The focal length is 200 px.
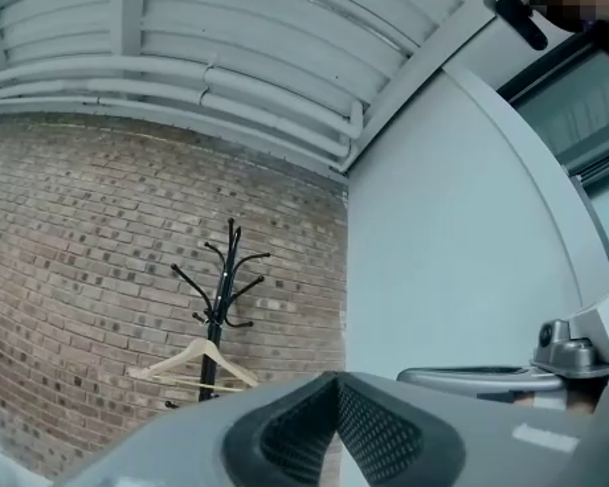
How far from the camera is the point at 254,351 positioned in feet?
2.700

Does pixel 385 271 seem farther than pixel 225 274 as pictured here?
Yes

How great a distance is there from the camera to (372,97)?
1229mm

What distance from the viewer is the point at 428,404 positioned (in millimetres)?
49

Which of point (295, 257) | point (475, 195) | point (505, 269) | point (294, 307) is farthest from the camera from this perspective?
point (295, 257)

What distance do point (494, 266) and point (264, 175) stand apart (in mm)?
1266

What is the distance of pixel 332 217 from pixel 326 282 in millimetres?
464

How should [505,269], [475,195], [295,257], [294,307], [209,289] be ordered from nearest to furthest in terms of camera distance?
[505,269] → [475,195] → [209,289] → [294,307] → [295,257]

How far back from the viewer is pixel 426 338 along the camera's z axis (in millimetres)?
571

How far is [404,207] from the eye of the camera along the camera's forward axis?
2.957 ft

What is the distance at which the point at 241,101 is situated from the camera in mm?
1147

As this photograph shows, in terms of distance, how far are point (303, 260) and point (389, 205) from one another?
556mm

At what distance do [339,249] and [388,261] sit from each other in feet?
1.323

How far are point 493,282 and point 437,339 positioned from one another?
26.4 centimetres

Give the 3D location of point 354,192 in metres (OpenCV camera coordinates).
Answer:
(0.351, -0.376, 1.420)

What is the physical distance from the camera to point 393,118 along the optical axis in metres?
1.221

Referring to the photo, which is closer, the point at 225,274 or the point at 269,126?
the point at 225,274

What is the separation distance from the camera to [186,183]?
3.459 feet

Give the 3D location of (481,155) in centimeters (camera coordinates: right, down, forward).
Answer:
(63.0, -35.6, 55.9)

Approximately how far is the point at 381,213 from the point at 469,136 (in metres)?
0.563

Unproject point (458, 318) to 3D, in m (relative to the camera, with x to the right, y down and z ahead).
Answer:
(0.483, 0.223, 0.488)

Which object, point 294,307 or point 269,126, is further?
point 269,126

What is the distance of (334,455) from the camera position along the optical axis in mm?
643
